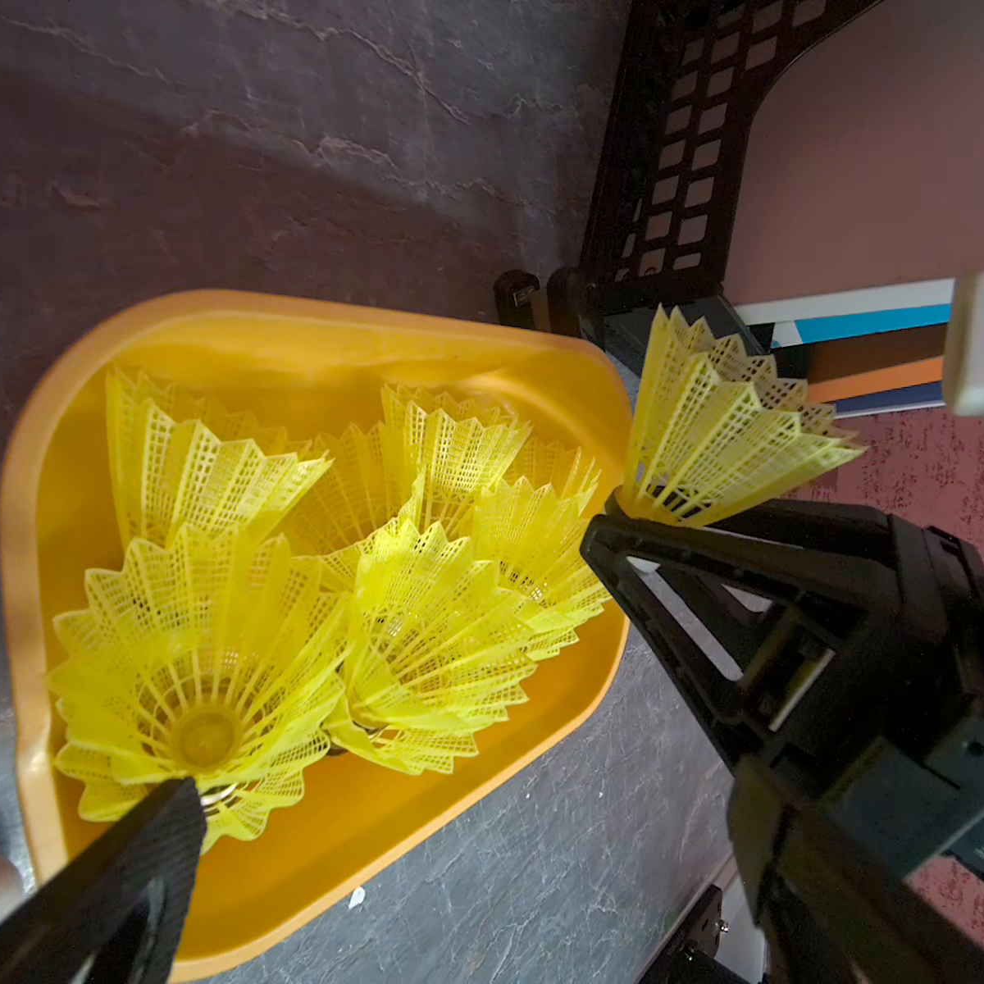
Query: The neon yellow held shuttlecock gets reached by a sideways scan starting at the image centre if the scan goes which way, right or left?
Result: Right.
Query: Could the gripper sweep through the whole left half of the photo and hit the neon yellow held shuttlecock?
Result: No.
